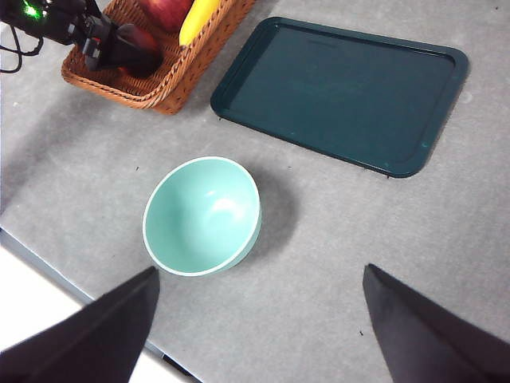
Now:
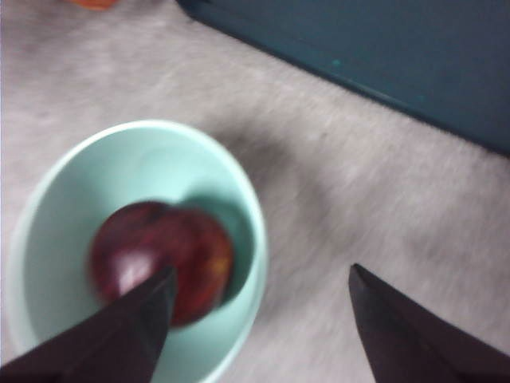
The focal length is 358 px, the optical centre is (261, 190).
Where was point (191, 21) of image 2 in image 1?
[220, 118]
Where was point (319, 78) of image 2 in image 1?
[285, 141]
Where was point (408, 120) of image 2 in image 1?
[327, 157]
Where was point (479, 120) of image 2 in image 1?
[357, 154]
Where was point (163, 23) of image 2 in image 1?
[205, 120]
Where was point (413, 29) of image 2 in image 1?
[327, 117]
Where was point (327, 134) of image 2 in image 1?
[290, 166]
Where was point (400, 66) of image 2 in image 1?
[322, 133]
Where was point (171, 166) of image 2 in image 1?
[214, 181]
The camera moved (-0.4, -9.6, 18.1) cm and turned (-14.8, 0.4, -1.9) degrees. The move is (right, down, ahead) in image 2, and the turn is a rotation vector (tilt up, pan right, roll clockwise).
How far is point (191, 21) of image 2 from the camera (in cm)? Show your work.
In image 1: (220, 118)
Lens distortion: small
With the camera's turn undone = (220, 118) rotated by (14.8, -0.4, 1.9) degrees = (218, 12)
Disparity in x = 218 − 191 = 27 px
Pixels from centre = 218 − 261 = -43 px
Depth = (focal length × move right − pixels from centre × move ahead) ÷ disparity = (358 × (-0.4) − (-43) × 18.1) ÷ 27 = (-143.2 − (-778.3)) ÷ 27 = 635.1 ÷ 27 = 23.5 cm
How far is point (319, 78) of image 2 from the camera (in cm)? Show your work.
In image 1: (285, 141)
Lens distortion: small
With the camera's turn undone = (285, 141) rotated by (14.8, -0.4, 1.9) degrees = (287, 42)
Disparity in y = 42 − 78 = -36 px
Pixels from centre = 42 − 190 = -148 px
Depth = (focal length × move down − pixels from centre × move ahead) ÷ disparity = (358 × (-9.6) − (-148) × 18.1) ÷ (-36) = (-3436.8 − (-2678.8)) ÷ (-36) = -758 ÷ (-36) = 21.1 cm
